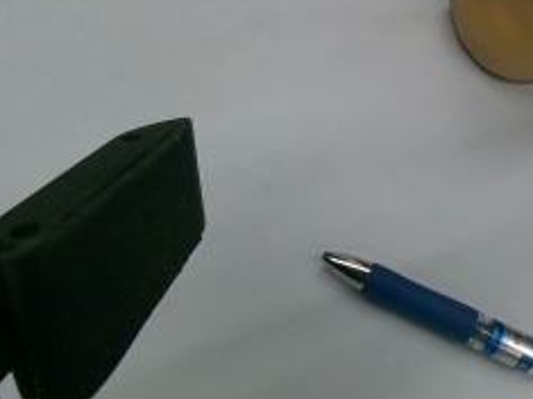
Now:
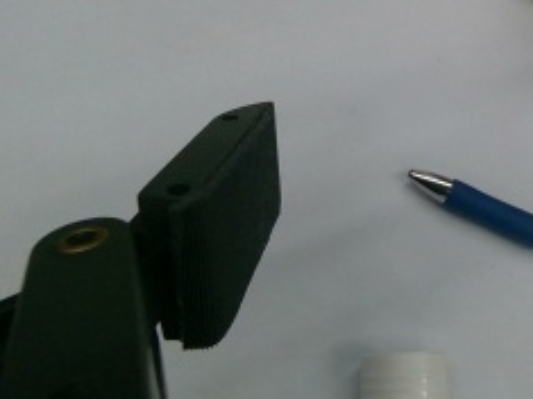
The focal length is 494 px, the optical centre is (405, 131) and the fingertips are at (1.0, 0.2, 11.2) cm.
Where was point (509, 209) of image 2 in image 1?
[434, 297]
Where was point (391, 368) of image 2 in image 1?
out of view
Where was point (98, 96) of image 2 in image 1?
out of view
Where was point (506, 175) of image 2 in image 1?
[435, 257]
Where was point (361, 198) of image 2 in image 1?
[267, 286]
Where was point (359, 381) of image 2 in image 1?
out of view
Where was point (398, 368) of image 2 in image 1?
out of view
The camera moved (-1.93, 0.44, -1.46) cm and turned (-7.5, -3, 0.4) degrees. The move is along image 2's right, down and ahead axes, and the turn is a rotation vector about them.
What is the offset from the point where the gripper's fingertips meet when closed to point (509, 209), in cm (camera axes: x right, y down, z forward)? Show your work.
In image 1: (434, 297)
Lens distortion: small
With the camera's turn undone = (434, 297) rotated by (7.5, 3, -0.4) degrees = (460, 228)
Parallax in x = 460 - 509 = -49 px
Pixels from centre = 460 - 405 = 55 px
Depth = (focal length * move right - pixels from centre * move ahead) / parallax = (494 * (-1.93) - 55 * (-1.46)) / (-49) = (-953.42 - (-80.3)) / (-49) = -873.12 / (-49) = 17.8 cm
Right of the camera = (x - centre x) * depth / focal length = (509 - 405) * 17.8 / 494 = 3.7 cm
Down from the camera = (y - centre y) * depth / focal length = (209 - 131) * 17.8 / 494 = 2.8 cm
From the fingertips = (right, down, depth) - fingertips = (3.7, 2.8, 17.8) - (1.0, 0.2, 11.2) = (2.7, 2.6, 6.6) cm
Between the fingers? no
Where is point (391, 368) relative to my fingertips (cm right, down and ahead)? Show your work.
In image 1: out of view, so can't triangulate
Estimated depth ≈ 13.8 cm
Right of the camera = (x - centre x) * depth / focal length = (391 - 405) * 13.8 / 494 = -0.4 cm
Down from the camera = (y - centre y) * depth / focal length = (368 - 131) * 13.8 / 494 = 6.6 cm
From the fingertips = (right, down, depth) - fingertips = (-0.4, 6.6, 13.8) - (1.0, 0.2, 11.2) = (-1.4, 6.4, 2.6) cm
Between the fingers? no
